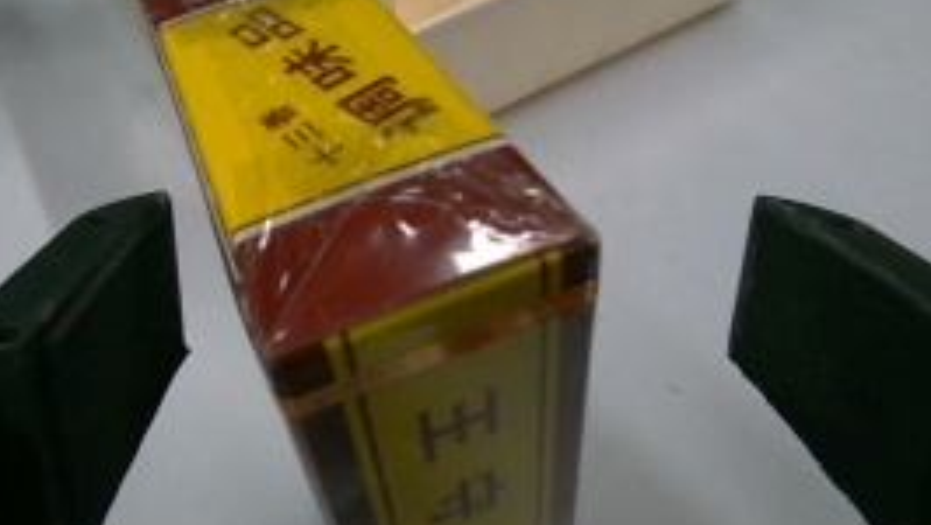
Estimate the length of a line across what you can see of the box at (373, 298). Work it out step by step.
Real span ≈ 2.3 cm
Endpoints: (250, 340), (588, 227)
Span in pixels = √((588 - 250)² + (340 - 227)²) = 356 px
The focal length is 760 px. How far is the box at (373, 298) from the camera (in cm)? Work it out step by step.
Depth = focal length × real span / span in pixels = 760 × 2.3 / 356 = 4.9 cm
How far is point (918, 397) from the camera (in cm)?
7.0
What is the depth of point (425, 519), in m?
0.065
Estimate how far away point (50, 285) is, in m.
0.074
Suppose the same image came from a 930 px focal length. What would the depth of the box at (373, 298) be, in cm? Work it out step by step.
Depth = focal length × real span / span in pixels = 930 × 2.3 / 356 = 6.0 cm
